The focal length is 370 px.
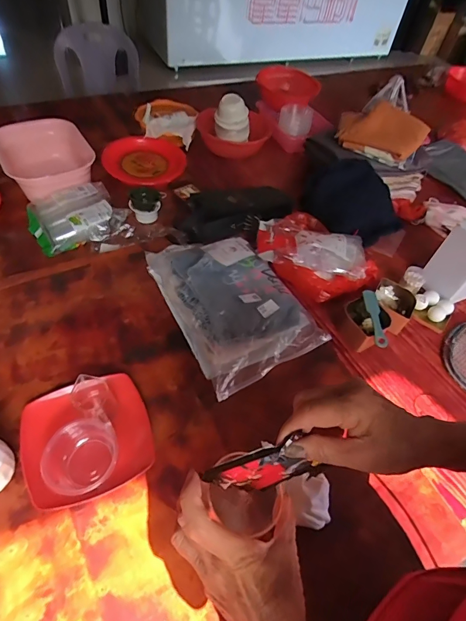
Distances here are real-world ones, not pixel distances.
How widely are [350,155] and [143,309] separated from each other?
72.8 cm

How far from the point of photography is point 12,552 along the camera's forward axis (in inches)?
21.87

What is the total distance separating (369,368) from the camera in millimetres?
819

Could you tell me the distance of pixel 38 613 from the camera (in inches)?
20.35

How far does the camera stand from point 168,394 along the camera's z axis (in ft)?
2.386

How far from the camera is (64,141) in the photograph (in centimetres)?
112.3

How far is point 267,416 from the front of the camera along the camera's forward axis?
698 mm

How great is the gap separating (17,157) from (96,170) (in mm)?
222

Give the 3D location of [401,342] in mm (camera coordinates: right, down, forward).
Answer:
(391, 75, 866)

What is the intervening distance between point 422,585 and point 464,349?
619 mm

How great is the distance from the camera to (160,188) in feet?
3.652

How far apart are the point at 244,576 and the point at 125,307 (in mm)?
664

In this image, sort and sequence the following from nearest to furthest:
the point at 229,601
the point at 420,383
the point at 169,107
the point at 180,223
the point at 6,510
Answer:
the point at 229,601
the point at 6,510
the point at 420,383
the point at 180,223
the point at 169,107

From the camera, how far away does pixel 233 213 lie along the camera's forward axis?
1008 mm

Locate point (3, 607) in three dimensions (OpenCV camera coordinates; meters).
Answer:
(-0.317, 0.412, 0.517)

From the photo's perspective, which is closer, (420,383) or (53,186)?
(420,383)

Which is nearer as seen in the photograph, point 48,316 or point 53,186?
point 48,316

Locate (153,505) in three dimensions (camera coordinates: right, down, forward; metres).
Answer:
(-0.129, 0.318, 0.610)

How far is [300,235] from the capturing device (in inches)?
36.78

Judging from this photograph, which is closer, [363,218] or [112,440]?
[112,440]

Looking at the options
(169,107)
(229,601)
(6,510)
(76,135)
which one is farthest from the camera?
(169,107)

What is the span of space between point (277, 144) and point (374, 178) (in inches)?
16.11

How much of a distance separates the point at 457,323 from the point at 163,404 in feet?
2.355
